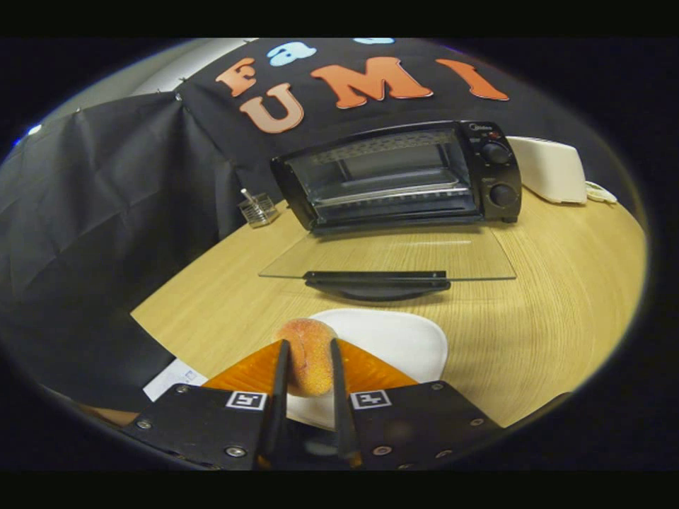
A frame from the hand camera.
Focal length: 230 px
deeper of point (487,312) and point (335,244): point (335,244)
camera range to the white plate near (400,338): 0.190 meters
point (315,380) distance to camera: 0.116 meters
measured depth of point (497,301): 0.186 meters
range to point (486,307): 0.187 meters
point (454,320) camera range: 0.191 meters
direct distance the white plate near (400,338)–point (335,244): 0.248 meters
